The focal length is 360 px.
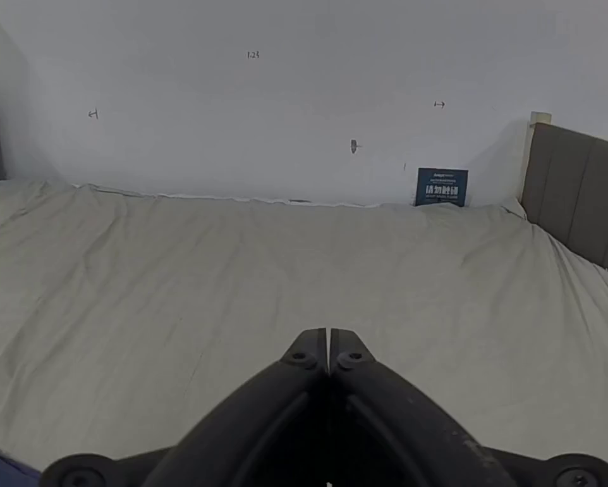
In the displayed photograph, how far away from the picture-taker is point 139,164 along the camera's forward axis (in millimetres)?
1220

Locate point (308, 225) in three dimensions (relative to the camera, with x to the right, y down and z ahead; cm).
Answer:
(1.1, -4.7, 95.7)

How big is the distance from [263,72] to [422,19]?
21.16 inches

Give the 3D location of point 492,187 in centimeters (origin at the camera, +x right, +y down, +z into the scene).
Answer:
(65.9, -17.8, 112.8)

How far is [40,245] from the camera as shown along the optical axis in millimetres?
739

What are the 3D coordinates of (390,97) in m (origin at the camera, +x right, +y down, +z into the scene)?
(0.271, -0.456, 1.042)

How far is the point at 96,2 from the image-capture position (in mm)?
969

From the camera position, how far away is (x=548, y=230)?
0.834 meters

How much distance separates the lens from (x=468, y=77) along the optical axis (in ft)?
3.224

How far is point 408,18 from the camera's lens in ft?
3.033

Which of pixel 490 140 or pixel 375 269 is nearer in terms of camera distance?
pixel 375 269

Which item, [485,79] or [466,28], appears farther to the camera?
[485,79]

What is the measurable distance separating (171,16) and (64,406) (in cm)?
114.1

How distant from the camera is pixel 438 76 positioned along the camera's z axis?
99.3 centimetres

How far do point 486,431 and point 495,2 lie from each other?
1181mm

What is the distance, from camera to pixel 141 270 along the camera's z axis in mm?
695

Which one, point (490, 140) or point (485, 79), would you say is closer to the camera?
point (485, 79)

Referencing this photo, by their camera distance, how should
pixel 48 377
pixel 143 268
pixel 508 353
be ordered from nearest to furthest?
pixel 48 377
pixel 508 353
pixel 143 268

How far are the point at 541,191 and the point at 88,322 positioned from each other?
1142 millimetres

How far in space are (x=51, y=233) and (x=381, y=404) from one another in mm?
999

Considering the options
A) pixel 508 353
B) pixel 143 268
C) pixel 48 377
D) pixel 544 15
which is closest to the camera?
pixel 48 377

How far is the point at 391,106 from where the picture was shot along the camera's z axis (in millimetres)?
1053

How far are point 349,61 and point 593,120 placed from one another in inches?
37.32
